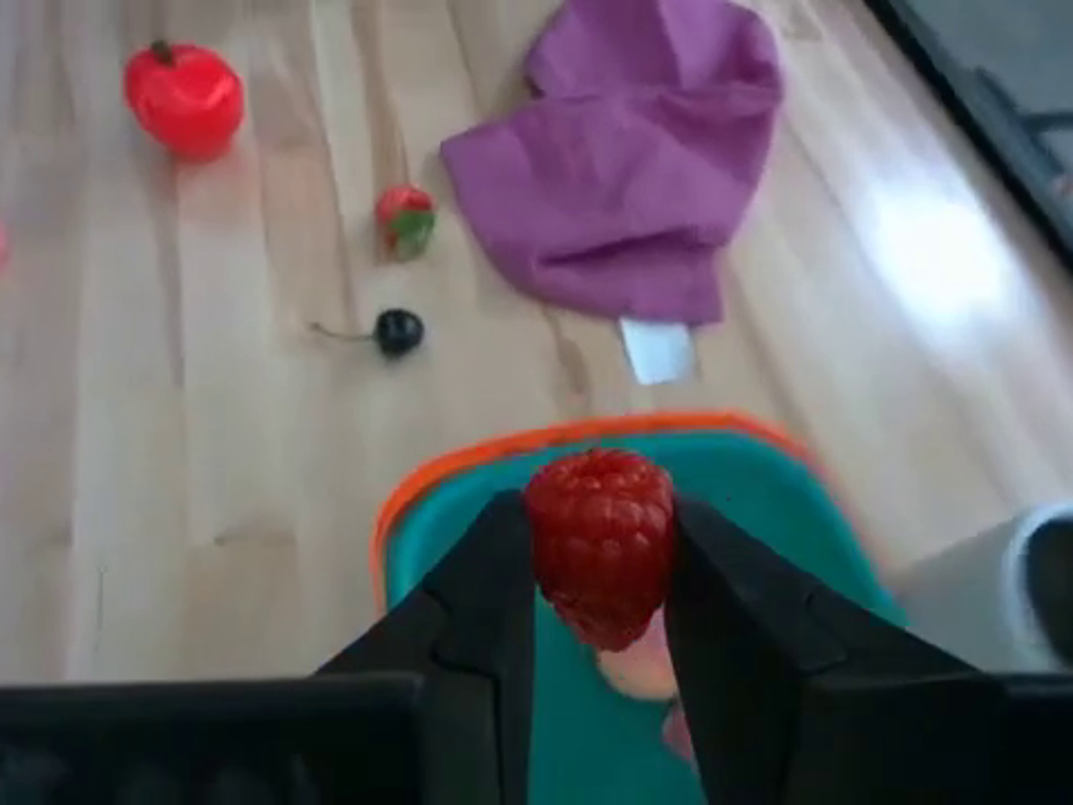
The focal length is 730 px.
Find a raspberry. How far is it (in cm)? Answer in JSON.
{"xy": [602, 540], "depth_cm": 9.4}
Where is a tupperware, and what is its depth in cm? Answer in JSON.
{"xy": [448, 504], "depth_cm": 24.8}
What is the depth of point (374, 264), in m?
0.401
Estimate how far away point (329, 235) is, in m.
0.407
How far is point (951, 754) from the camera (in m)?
0.041
